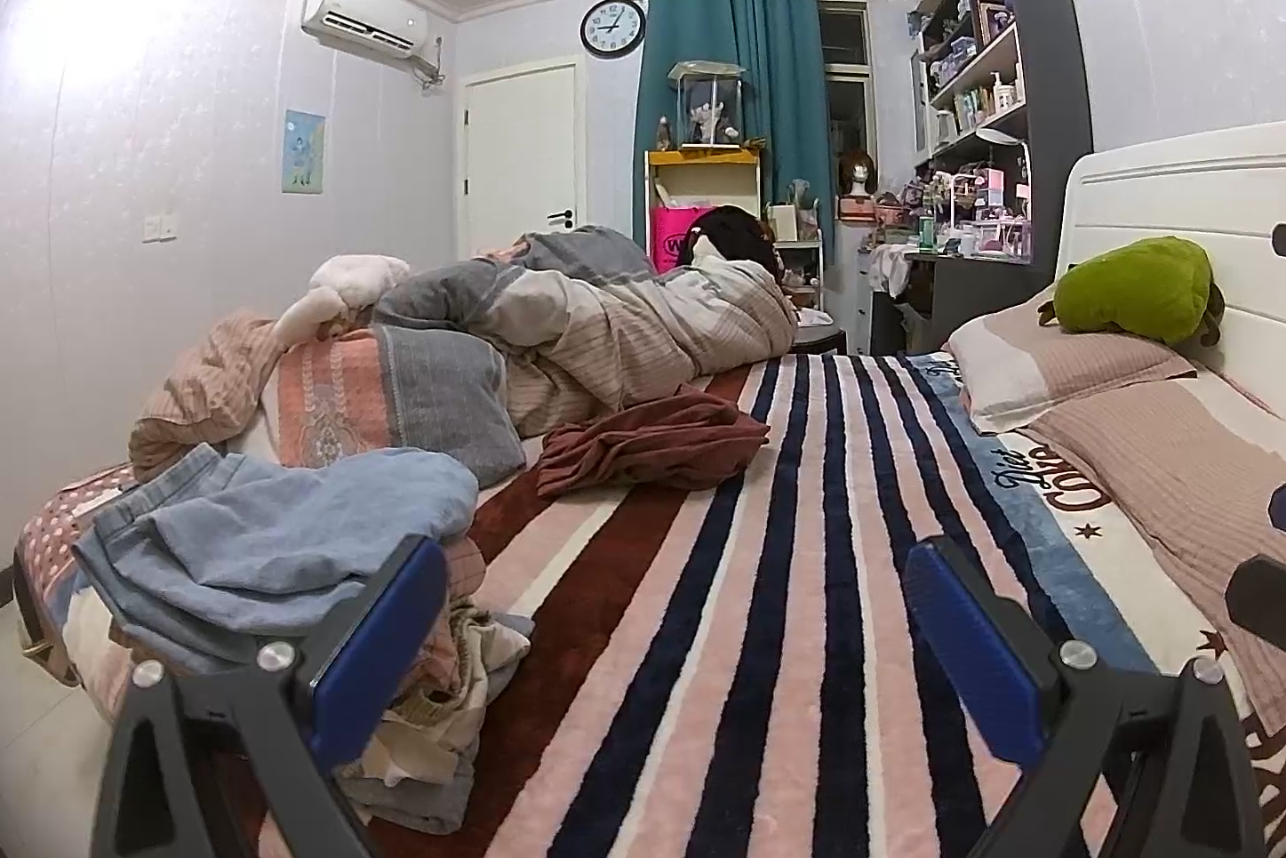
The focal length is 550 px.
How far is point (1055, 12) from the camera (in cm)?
115.4
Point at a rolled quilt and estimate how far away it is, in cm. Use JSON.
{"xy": [611, 324], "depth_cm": 90.6}
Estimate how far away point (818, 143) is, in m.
2.792
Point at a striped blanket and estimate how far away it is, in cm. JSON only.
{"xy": [770, 626], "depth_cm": 42.3}
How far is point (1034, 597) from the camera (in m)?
0.411
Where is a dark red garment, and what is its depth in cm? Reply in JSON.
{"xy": [655, 444], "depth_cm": 65.8}
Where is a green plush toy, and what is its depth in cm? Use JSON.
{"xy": [1134, 288], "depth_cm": 72.7}
